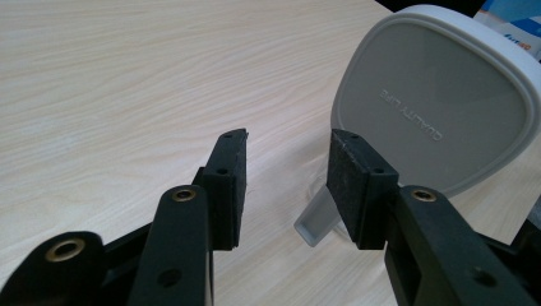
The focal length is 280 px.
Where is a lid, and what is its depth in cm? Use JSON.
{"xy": [435, 107], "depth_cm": 11.0}
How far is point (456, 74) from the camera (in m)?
0.100
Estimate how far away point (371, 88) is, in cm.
12.8
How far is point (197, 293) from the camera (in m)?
0.046
